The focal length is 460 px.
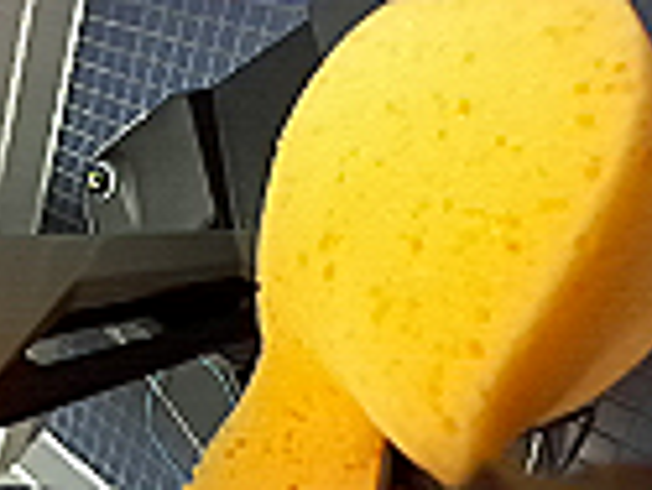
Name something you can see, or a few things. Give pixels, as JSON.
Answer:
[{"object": "sponge", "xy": [472, 237]}]

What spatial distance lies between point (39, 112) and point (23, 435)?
0.815 meters

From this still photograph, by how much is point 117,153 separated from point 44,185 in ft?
2.244

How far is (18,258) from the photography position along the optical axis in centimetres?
19.6

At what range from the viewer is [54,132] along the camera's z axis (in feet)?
3.742

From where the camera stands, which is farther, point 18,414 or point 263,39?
point 263,39

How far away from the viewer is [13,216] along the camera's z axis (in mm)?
1148

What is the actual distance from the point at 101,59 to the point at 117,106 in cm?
11.7

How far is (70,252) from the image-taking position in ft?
0.676

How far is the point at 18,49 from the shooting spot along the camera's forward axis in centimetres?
103.1

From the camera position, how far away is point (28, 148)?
111.8 cm

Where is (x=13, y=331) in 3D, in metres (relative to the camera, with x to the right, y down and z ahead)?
(-0.122, 0.034, 0.183)

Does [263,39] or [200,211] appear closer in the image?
[200,211]

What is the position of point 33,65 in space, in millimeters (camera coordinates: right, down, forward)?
(-659, -408, 1061)

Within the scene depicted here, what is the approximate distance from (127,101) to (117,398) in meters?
0.664

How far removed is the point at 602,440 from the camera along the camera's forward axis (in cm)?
62.3

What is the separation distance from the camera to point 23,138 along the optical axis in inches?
43.32

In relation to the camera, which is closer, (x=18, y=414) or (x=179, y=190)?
(x=18, y=414)
